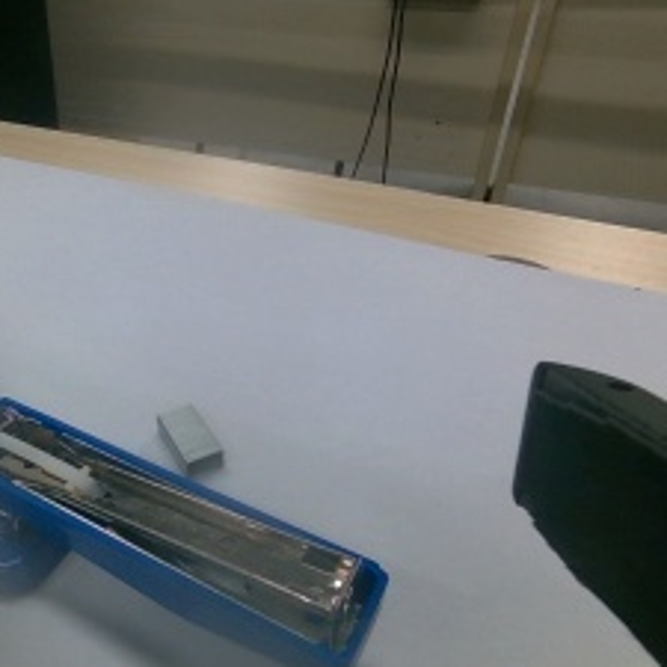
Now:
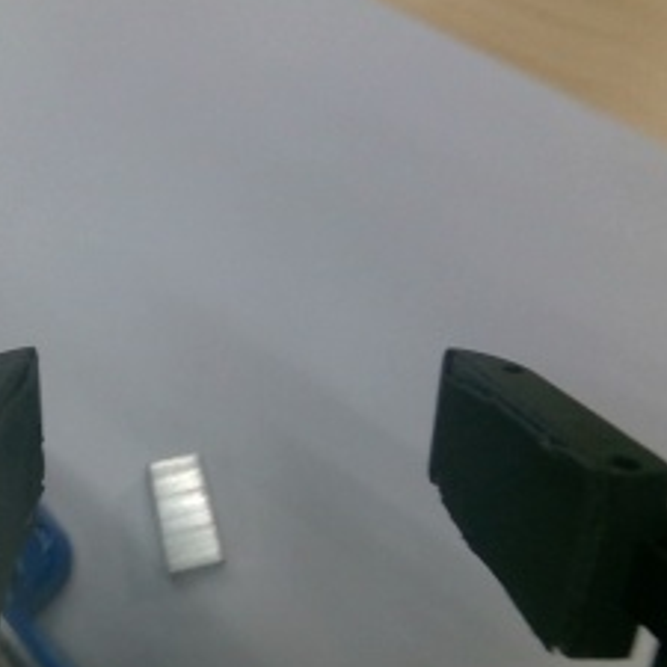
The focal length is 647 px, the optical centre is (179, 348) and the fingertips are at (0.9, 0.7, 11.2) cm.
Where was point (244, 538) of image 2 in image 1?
[243, 451]
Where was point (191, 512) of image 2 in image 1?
[197, 430]
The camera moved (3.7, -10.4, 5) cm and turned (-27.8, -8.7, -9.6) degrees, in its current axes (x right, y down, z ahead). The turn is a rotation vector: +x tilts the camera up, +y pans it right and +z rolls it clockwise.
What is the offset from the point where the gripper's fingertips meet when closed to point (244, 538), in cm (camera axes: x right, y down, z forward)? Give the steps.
Match in image 1: (243, 451)
Lens distortion: small
Corrected for the turn = (243, 451) rotated by (27.8, 8.7, 9.6) degrees = (359, 147)
Shift in y = 147 − 538 = -391 px
Pixels from centre = 147 − 348 = -201 px
Depth = (focal length × move down − pixels from centre × move ahead) / shift = (647 × (-10.4) − (-201) × 5) / (-391) = (-6728.8 − (-1005)) / (-391) = -5723.8 / (-391) = 14.6 cm
Right of the camera = (x − centre x) × depth / focal length = (244 − 179) × 14.6 / 647 = 1.5 cm
Down from the camera = (y − centre y) × depth / focal length = (538 − 348) × 14.6 / 647 = 4.3 cm
Offset = (right, down, depth) − fingertips = (1.5, 4.3, 14.6) − (0.9, 0.7, 11.2) = (0.6, 3.6, 3.4) cm
Between the fingers? no
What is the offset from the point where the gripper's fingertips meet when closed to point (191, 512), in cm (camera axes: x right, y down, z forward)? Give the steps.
Match in image 1: (197, 430)
Lens distortion: small
Corrected for the turn = (197, 430) rotated by (27.8, 8.7, 9.6) degrees = (315, 116)
Shift in y = 116 − 512 = -396 px
Pixels from centre = 116 − 348 = -232 px
Depth = (focal length × move down − pixels from centre × move ahead) / shift = (647 × (-10.4) − (-232) × 5) / (-396) = (-6728.8 − (-1160)) / (-396) = -5568.8 / (-396) = 14.1 cm
Right of the camera = (x − centre x) × depth / focal length = (191 − 179) × 14.1 / 647 = 0.3 cm
Down from the camera = (y − centre y) × depth / focal length = (512 − 348) × 14.1 / 647 = 3.6 cm
Offset = (right, down, depth) − fingertips = (0.3, 3.6, 14.1) − (0.9, 0.7, 11.2) = (-0.6, 2.9, 2.9) cm
Between the fingers? no
